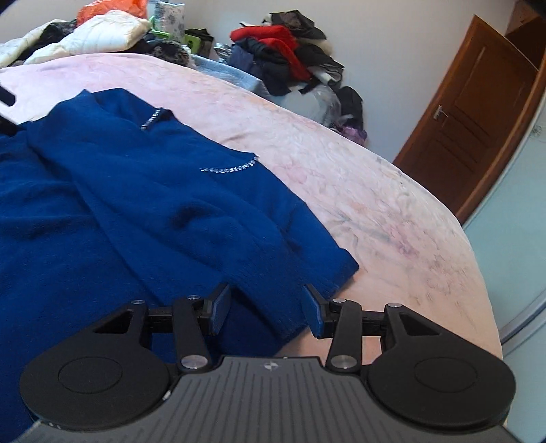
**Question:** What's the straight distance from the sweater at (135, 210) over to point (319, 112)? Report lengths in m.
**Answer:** 1.801 m

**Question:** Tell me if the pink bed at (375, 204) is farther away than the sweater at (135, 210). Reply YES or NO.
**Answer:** YES

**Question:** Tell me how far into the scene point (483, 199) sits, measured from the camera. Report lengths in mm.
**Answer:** 942 mm

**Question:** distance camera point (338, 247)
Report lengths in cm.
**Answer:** 26.3 cm

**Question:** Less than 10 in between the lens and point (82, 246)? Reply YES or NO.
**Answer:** YES

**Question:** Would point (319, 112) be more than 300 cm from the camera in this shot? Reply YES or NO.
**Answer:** NO

